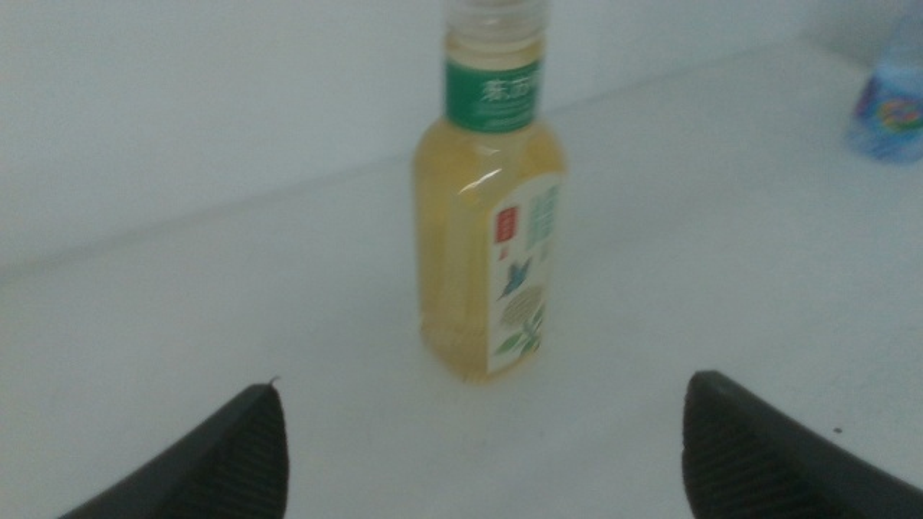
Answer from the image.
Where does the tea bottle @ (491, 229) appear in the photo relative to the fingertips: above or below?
In the photo, the tea bottle @ (491, 229) is above the fingertips.

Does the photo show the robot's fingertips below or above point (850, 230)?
The robot's fingertips appear below point (850, 230) in the photo.

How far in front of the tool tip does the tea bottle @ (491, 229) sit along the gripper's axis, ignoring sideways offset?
About 17.1 cm along the axis.

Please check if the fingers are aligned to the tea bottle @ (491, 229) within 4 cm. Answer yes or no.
Yes.

